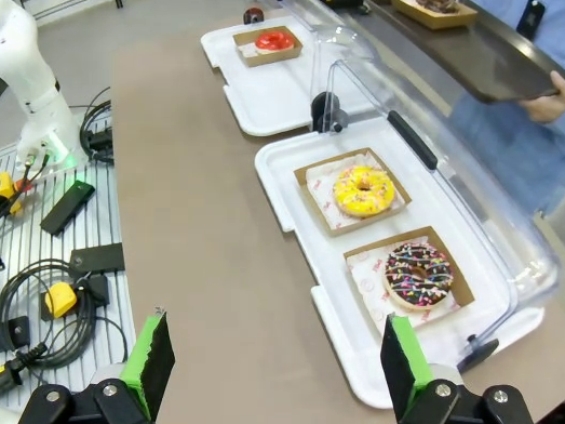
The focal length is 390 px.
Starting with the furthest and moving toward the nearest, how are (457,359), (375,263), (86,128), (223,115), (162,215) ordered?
(86,128), (223,115), (162,215), (375,263), (457,359)

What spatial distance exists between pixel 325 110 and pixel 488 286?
380mm

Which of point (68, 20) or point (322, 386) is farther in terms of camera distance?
point (68, 20)

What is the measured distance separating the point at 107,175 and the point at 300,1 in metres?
0.593

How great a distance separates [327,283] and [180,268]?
8.32 inches

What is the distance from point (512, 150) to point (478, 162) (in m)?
0.289

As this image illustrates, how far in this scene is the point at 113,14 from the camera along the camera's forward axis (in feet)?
10.763

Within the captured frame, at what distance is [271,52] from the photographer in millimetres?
848

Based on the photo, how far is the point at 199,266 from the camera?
1.817ft

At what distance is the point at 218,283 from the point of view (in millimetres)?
535

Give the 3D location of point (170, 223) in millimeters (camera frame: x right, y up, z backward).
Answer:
(-177, -18, -602)

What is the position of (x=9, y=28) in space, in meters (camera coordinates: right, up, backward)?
(-0.576, 0.395, -0.624)

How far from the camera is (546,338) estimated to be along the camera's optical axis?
456 mm

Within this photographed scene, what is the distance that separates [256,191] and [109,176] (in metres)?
0.446

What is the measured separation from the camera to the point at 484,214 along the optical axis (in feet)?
1.170

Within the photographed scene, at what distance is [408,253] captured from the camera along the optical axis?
504 millimetres

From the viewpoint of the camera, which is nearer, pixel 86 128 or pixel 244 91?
pixel 244 91

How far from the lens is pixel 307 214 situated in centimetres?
59.6

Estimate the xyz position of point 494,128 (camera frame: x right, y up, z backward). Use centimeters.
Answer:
(39.2, 15.4, -64.2)

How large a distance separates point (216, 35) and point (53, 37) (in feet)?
10.812

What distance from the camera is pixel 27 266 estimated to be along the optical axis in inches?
27.52

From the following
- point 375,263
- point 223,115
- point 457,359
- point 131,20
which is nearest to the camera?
point 457,359

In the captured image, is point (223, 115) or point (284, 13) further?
point (284, 13)
